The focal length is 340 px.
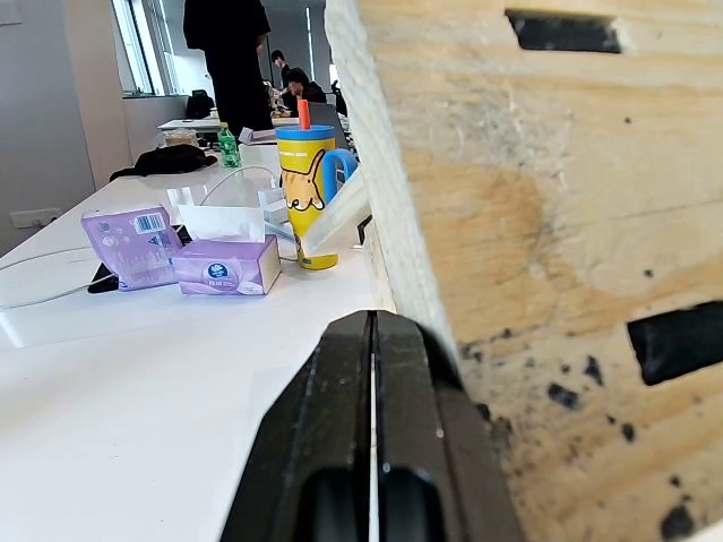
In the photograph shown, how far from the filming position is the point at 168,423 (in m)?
0.289

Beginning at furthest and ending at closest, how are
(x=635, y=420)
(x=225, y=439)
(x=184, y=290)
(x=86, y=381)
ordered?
(x=184, y=290) → (x=86, y=381) → (x=225, y=439) → (x=635, y=420)

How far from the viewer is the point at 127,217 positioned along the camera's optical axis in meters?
0.464

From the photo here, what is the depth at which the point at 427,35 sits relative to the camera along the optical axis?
8.7 centimetres

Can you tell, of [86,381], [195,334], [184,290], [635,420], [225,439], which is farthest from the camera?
[184,290]

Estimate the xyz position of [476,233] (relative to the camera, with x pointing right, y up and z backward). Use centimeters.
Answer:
(2.6, 0.8, -7.8)

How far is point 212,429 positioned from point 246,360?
0.290 ft

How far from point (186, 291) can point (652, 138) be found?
517mm

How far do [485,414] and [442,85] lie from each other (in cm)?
7.5

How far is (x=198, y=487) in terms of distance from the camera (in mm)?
237

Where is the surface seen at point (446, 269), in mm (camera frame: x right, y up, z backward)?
(19, 0, -75)

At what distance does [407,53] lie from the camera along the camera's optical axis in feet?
0.280

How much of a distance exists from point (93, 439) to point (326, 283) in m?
0.318

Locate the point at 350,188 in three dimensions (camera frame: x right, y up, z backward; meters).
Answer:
(-0.004, 0.032, -0.138)

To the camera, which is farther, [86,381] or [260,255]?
[260,255]

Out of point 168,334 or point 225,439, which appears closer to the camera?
point 225,439

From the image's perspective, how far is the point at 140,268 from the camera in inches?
19.45

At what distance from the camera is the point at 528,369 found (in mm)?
71

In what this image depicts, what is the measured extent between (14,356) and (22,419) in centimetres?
12.1

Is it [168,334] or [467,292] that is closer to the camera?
[467,292]

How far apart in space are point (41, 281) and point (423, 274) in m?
0.690

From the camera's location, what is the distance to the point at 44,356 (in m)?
0.372

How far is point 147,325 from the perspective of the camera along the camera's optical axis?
42.5cm
